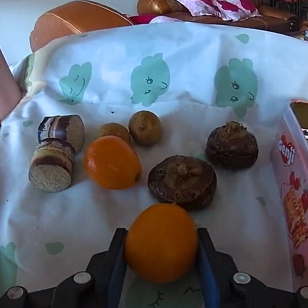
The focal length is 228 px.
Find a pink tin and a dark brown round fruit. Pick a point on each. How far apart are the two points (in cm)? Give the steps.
Pink tin: pixel (299, 217), depth ≈ 10.7 cm
Dark brown round fruit: pixel (182, 182), depth ≈ 13.2 cm
Gap across the image ≈ 6.7 cm
Depth gap = 13.2 - 10.7 = 2.5 cm
Total distance = √(gap across the image² + depth gap²) = √(6.7² + 2.5²) = 7.2 cm
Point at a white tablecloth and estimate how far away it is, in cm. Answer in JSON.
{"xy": [187, 77], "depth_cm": 21.0}
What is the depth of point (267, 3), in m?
2.654
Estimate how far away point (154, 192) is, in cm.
13.9
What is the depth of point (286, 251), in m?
0.116
